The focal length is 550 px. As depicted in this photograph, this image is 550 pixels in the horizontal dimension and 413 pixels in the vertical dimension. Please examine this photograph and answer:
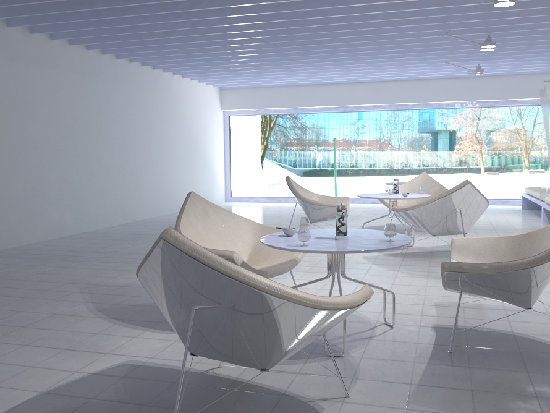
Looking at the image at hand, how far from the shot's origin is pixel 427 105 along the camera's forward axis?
10677 millimetres

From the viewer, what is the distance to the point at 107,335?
3097mm

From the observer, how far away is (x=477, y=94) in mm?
10253

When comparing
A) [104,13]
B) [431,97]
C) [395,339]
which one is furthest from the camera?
[431,97]

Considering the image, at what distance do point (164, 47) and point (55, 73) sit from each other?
4.76 ft

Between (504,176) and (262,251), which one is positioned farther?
(504,176)

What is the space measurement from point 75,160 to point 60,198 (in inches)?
22.3

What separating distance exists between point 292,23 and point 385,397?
193 inches

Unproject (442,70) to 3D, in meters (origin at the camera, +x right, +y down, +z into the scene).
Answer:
(3.00, -2.43, 9.71)

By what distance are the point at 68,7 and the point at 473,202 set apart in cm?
437

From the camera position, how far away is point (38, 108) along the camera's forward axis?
260 inches

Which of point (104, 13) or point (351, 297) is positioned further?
point (104, 13)

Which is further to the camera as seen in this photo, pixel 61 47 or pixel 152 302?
pixel 61 47

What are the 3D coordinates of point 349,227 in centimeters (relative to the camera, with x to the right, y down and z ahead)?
(103, 29, 757)

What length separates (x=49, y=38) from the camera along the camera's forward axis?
22.2 feet

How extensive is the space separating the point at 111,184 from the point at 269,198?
4.41 meters

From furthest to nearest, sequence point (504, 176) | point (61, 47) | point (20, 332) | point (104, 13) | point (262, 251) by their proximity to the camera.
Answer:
point (504, 176), point (61, 47), point (104, 13), point (262, 251), point (20, 332)

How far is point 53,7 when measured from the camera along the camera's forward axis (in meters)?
5.52

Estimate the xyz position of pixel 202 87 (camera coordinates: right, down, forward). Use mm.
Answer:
(-1447, -2373, 10925)

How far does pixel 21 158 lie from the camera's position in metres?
6.38

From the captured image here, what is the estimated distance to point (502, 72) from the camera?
1006 centimetres

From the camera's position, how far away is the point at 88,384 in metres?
2.43

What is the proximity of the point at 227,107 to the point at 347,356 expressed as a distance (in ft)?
31.6
